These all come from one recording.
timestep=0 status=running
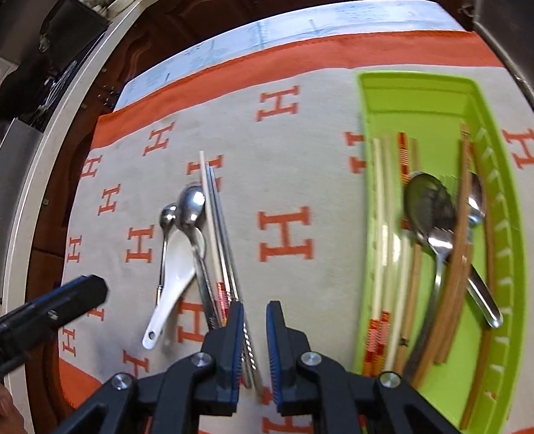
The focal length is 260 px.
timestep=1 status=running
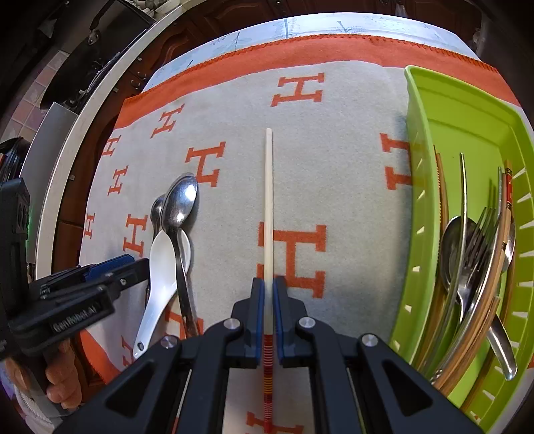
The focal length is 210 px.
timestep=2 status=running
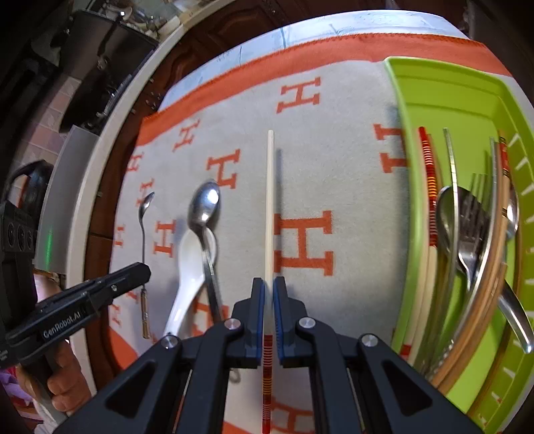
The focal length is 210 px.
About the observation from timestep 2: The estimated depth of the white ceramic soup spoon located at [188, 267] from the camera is 17.5 cm.
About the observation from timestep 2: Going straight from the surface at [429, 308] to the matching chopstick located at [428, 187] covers 7.4 cm.
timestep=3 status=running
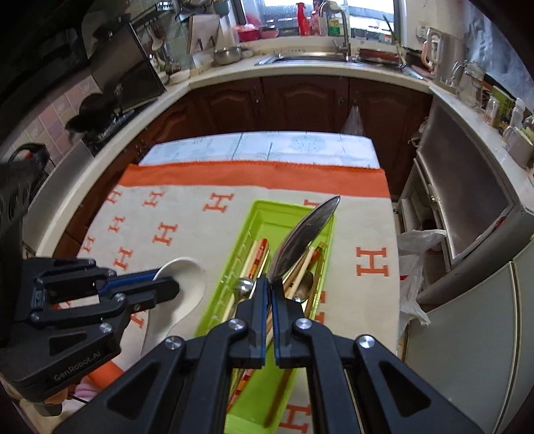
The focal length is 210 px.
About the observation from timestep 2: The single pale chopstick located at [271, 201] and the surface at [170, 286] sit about 14.8 cm from each other.
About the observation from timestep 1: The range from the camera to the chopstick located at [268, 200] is 13.3 cm.
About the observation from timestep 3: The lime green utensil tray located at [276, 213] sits 28.6 cm from the camera.
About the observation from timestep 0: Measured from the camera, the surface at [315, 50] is 27.0 cm away.
